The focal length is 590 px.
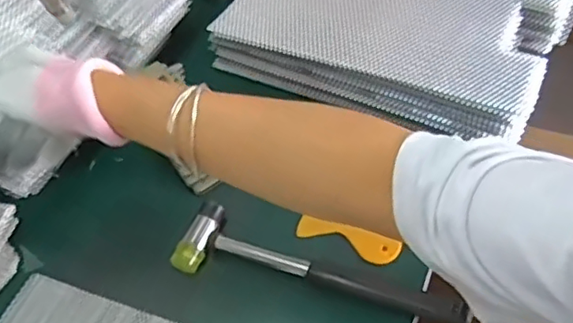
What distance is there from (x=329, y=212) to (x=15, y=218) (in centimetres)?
32.0

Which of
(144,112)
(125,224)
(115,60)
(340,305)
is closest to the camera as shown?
(144,112)

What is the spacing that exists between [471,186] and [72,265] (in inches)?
14.66

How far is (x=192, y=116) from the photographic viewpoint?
1.269ft

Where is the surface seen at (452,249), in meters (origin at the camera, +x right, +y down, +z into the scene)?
(0.089, 0.046, 0.315)

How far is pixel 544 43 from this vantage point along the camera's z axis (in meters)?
0.61

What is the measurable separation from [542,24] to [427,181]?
36.8 cm

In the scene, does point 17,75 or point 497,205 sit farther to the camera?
point 17,75

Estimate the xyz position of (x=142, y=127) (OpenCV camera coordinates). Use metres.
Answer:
(-0.094, -0.023, 0.396)

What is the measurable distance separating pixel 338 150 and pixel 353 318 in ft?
0.63

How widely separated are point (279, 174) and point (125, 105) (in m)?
0.11

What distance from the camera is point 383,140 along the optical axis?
14.28 inches

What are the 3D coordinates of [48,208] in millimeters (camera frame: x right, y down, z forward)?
(-222, 43, 581)

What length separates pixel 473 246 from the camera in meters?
0.30

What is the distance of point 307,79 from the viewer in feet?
2.00

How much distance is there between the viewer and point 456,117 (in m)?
0.54

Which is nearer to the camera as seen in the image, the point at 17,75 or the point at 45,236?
the point at 17,75

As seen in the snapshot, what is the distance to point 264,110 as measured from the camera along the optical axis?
0.38 metres

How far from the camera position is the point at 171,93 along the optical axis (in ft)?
1.29

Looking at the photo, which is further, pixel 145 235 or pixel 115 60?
pixel 115 60

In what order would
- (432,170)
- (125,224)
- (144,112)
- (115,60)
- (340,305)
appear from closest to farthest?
(432,170) → (144,112) → (340,305) → (125,224) → (115,60)

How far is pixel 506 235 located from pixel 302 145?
0.460ft

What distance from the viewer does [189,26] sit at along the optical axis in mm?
792
